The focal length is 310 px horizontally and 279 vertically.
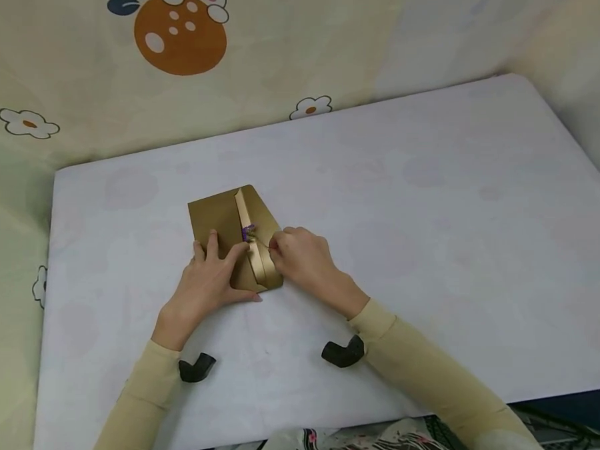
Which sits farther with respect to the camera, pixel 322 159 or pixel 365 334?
pixel 322 159

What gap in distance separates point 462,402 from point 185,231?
1.558ft

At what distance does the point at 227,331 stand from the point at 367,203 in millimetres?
339

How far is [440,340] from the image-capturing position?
1.574ft

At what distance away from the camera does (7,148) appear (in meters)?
0.483

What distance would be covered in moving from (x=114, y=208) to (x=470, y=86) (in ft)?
2.612

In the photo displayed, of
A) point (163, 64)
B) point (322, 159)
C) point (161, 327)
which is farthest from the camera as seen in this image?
point (322, 159)

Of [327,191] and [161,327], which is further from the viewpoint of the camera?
[327,191]

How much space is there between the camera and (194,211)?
57.2 centimetres

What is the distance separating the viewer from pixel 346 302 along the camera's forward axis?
41.4 cm

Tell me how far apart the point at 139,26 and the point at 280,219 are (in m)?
0.390

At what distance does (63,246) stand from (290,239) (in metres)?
0.446

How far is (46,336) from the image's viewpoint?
484 mm

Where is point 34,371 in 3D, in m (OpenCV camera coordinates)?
(-0.428, 0.264, 0.450)

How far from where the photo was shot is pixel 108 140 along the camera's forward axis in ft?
1.922

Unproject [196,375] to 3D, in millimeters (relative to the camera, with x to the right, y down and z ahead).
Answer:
(-144, 235, 421)

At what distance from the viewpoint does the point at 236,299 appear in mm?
483

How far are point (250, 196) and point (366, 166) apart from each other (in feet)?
0.733

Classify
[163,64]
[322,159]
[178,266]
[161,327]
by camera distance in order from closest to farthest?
[161,327], [163,64], [178,266], [322,159]

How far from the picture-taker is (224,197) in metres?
0.572

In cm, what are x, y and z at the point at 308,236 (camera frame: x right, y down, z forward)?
(1.2, 1.8, 45.8)

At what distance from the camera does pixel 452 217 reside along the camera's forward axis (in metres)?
0.554

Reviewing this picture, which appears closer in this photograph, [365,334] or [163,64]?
[365,334]
